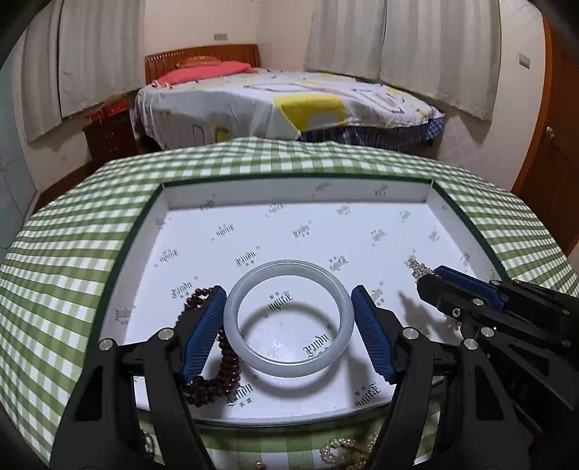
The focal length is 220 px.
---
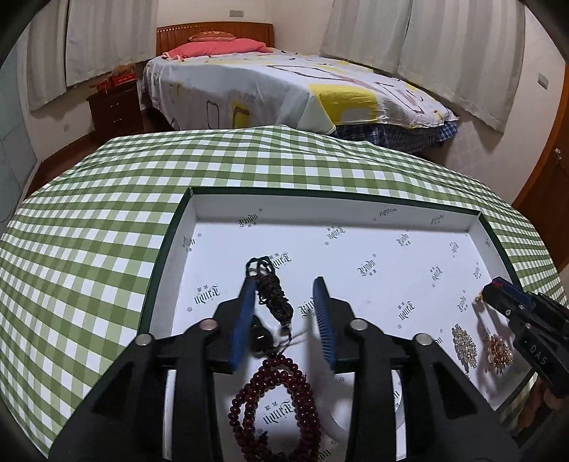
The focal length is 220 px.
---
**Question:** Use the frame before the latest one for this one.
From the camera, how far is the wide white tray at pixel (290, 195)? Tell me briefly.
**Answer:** Approximately 240 millimeters.

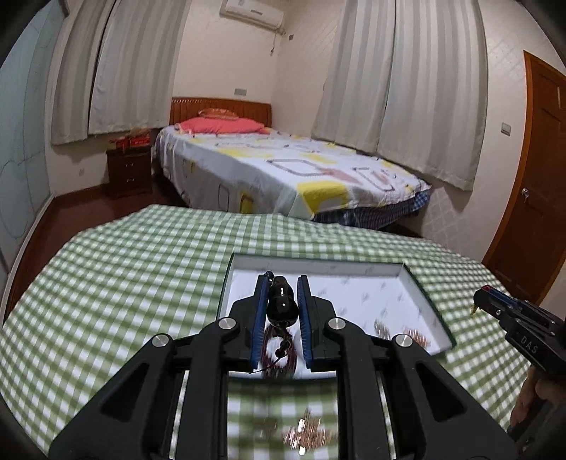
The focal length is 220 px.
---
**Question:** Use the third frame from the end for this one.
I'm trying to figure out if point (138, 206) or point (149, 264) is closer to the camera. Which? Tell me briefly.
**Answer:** Point (149, 264) is closest.

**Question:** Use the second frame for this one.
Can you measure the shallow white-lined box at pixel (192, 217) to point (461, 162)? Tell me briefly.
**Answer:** My estimate is 1791 millimeters.

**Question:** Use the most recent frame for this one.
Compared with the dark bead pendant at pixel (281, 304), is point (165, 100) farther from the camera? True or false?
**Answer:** true

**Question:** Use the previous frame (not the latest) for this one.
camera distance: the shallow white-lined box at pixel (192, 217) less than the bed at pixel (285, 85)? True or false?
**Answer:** true

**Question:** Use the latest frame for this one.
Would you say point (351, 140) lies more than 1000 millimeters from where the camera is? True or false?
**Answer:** true

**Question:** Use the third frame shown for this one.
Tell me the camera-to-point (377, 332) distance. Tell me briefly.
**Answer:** I'd say 276 millimeters.

